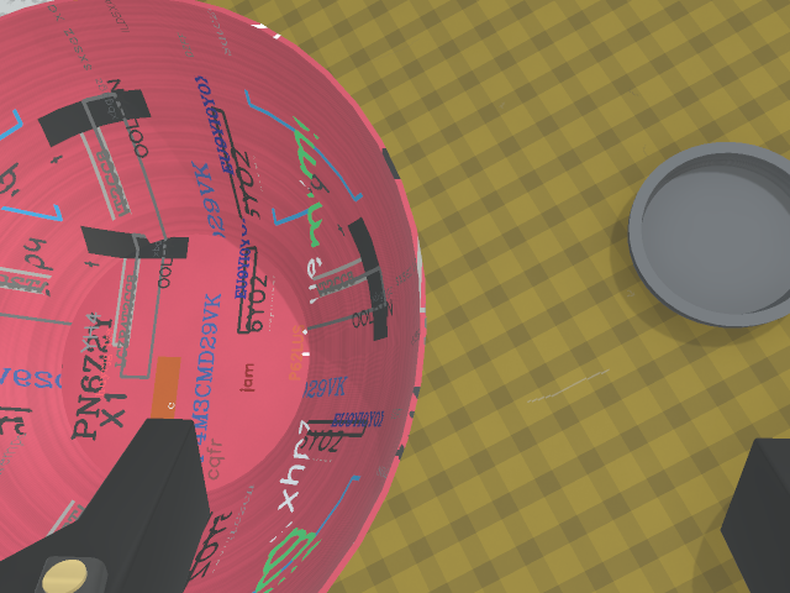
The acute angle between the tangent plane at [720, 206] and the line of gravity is 90 degrees.
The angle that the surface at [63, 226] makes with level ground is 50 degrees.
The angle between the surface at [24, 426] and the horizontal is 49 degrees.
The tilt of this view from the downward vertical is 16 degrees.
